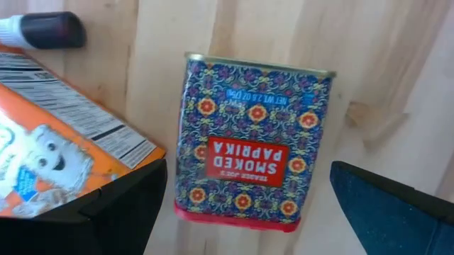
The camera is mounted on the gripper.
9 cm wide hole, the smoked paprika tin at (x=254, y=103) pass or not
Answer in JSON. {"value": true}
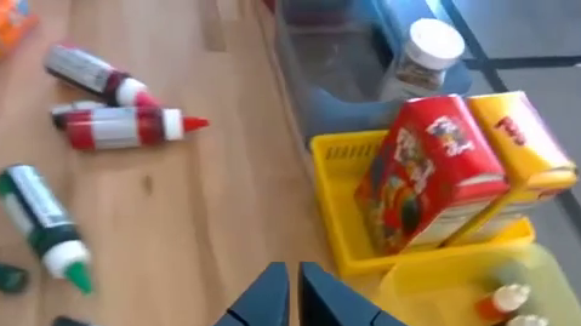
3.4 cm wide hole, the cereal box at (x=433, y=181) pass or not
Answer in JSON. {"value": false}
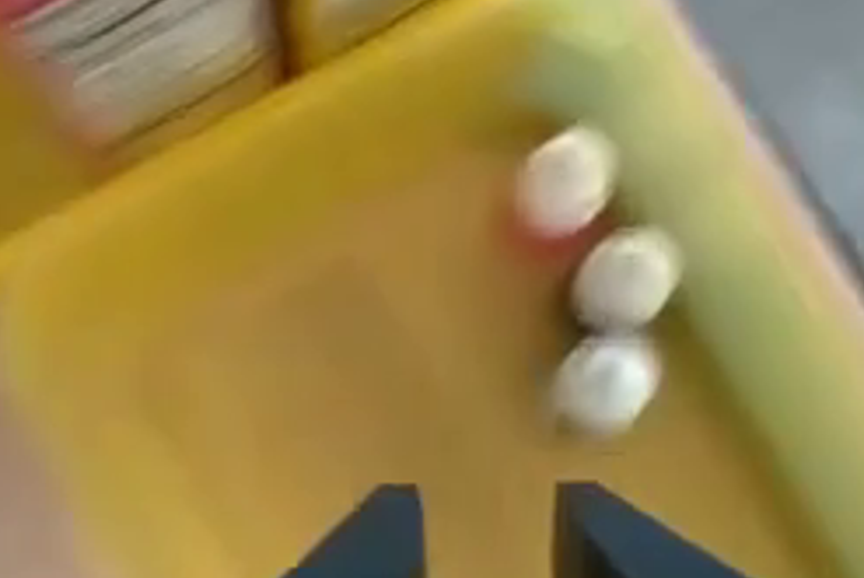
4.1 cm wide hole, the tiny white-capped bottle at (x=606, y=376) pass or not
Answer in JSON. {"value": true}
